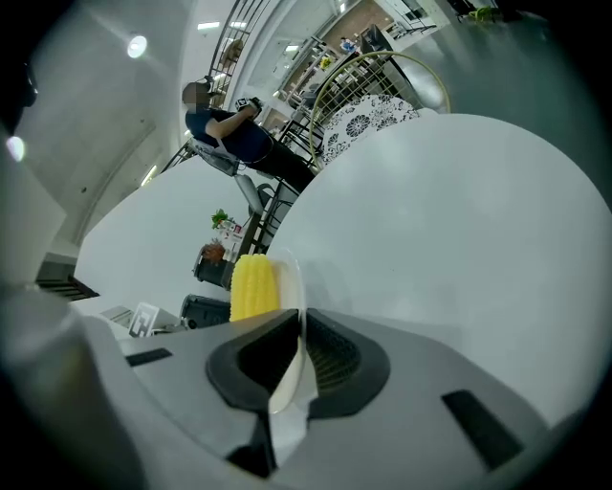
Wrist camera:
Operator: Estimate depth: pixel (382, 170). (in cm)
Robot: It's roughly 15.0 centimetres from the lens.
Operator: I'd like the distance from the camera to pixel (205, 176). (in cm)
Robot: I'd say 264.6 centimetres.
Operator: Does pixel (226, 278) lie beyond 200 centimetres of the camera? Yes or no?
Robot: no
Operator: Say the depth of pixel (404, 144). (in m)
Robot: Looks like 0.129 metres.
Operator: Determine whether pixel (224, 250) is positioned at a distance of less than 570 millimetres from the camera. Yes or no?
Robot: no
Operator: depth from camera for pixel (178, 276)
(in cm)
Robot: I'd say 202.2 centimetres.
